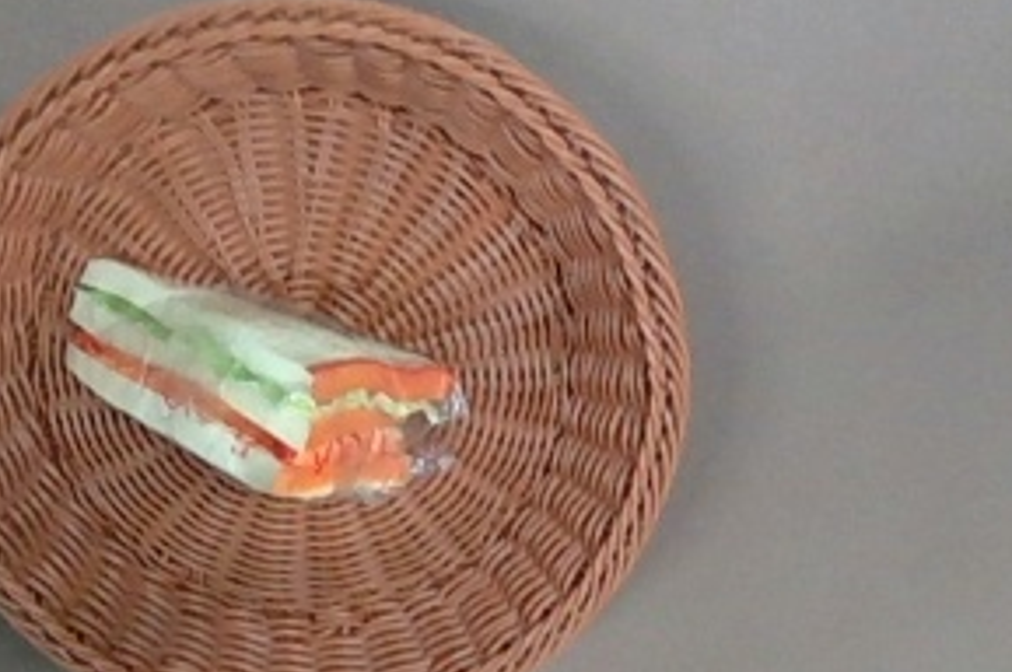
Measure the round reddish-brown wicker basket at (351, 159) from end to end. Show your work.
Real size ≈ 28.8 cm
Endpoints: (25, 98), (565, 638)
Size in pixels = √((565 - 25)² + (638 - 98)²) = 764 px
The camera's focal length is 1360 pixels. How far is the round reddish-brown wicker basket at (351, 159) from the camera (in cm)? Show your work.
Distance = focal length × real size / size in pixels = 1360 × 28.8 / 764 = 51.3 cm
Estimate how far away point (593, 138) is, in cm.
48.5
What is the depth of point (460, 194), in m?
0.530
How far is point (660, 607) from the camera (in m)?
0.596
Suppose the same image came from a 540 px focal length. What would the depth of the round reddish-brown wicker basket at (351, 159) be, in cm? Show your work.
Distance = focal length × real size / size in pixels = 540 × 28.8 / 764 = 20.4 cm
